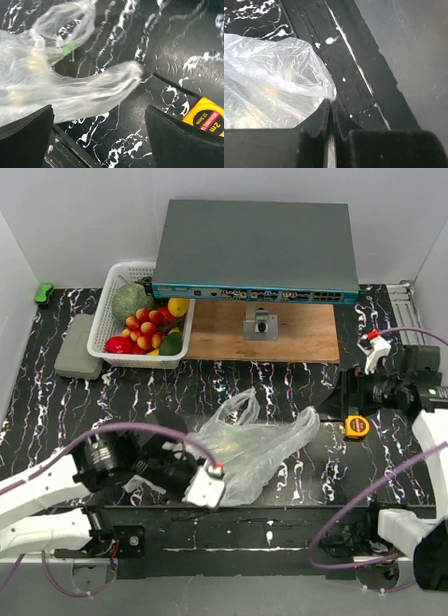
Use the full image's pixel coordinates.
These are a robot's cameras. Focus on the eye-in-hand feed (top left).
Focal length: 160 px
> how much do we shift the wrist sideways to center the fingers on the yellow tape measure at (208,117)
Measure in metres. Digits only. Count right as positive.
0.159
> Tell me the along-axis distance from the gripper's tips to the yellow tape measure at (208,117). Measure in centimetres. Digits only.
3.2
